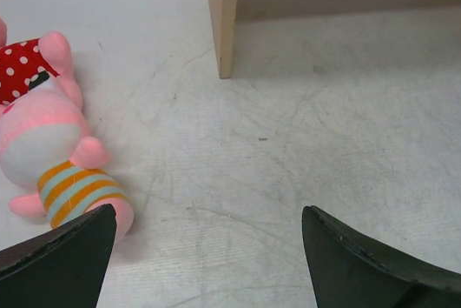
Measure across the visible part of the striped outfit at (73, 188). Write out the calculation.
Real size ≈ 6.8 cm
Opposite edges: (41, 201), (108, 176)
Size in the image = √((108 - 41)² + (201 - 176)²) = 72 px
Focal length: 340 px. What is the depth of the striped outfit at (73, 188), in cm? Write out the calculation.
Depth = focal length · real size / size in the image = 340 · 6.8 / 72 = 32.1 cm
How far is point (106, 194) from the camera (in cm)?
31.2
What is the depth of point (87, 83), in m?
0.44
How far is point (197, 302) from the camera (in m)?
0.35
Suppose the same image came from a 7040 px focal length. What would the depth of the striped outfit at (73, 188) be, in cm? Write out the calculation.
Depth = focal length · real size / size in the image = 7040 · 6.8 / 72 = 664.9 cm
